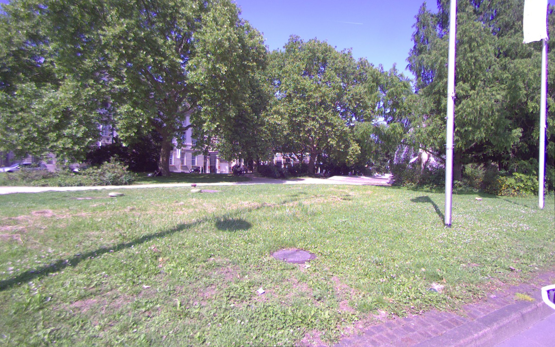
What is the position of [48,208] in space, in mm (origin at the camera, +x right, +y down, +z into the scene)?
(-4706, 637, 5788)

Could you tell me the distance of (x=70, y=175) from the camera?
17.4 m

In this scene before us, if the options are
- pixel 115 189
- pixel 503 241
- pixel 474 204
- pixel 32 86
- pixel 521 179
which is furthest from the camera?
pixel 32 86

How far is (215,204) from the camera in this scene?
277 inches

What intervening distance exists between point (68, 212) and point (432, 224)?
7756mm

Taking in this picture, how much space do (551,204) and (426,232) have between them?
10.7 m

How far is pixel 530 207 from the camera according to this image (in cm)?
1045

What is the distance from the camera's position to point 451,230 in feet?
19.8

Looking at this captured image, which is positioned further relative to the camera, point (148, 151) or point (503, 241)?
point (148, 151)

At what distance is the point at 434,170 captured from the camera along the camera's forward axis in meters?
19.9

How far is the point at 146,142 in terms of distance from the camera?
34103 mm

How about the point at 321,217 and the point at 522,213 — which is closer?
the point at 321,217

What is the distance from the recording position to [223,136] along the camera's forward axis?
80.4ft

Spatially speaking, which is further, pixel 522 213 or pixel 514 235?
pixel 522 213

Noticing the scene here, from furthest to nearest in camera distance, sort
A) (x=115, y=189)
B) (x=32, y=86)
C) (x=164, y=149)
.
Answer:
(x=164, y=149)
(x=32, y=86)
(x=115, y=189)

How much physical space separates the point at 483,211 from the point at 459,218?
2.58 meters

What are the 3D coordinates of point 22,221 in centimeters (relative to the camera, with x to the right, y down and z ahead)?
(-418, 72, 462)

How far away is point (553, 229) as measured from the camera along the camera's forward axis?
6.80 metres

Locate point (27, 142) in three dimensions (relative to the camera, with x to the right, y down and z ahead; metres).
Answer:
(-15.91, -1.99, 17.94)

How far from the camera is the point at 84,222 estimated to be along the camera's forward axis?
4.65 m

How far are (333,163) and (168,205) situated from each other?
61030 mm

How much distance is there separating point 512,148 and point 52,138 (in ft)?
101

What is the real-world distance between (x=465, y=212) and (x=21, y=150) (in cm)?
2351
